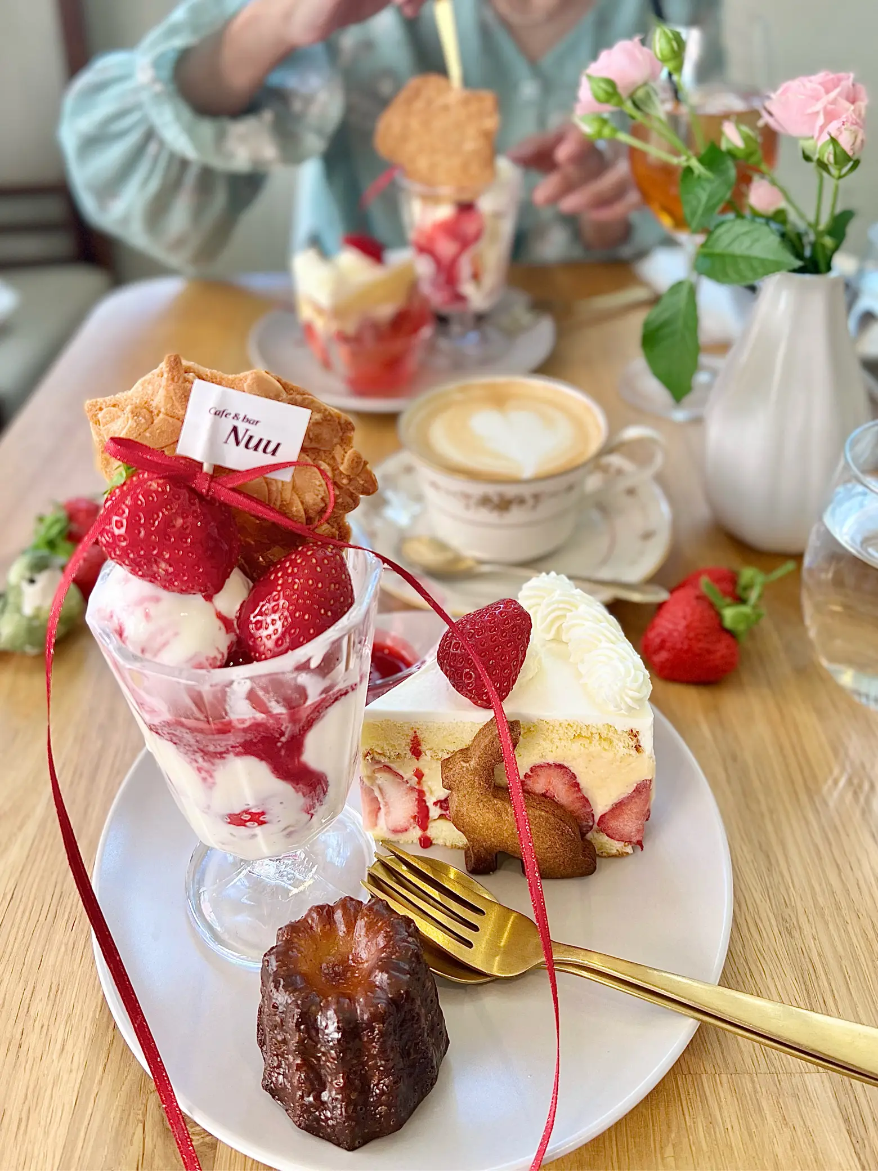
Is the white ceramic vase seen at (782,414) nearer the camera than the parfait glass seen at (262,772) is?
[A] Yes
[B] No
B
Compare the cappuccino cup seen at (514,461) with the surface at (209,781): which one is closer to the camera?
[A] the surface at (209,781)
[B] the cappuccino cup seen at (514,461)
A
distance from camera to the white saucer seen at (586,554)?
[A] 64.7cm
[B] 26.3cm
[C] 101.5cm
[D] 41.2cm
A
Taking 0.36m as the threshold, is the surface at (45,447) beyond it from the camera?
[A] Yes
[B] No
A
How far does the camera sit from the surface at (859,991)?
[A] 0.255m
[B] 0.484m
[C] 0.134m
B
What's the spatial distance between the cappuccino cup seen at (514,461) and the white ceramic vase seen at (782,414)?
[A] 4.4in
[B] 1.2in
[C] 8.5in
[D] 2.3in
A
